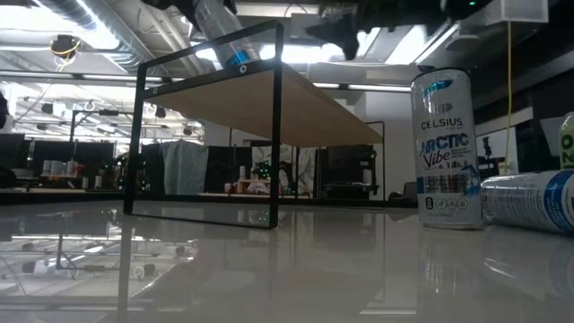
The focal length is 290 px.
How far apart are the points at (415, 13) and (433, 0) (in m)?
0.031
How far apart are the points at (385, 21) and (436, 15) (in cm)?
8.1
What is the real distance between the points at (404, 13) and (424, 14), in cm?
3.5
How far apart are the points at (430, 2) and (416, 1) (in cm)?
2.2
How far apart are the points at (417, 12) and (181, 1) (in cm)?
36.4
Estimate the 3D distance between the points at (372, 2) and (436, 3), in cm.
10.3
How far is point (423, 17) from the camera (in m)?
0.470
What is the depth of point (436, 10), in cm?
46.3
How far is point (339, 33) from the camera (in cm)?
50.5
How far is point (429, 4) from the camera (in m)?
0.457
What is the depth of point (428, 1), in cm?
45.6
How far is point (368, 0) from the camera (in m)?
0.440
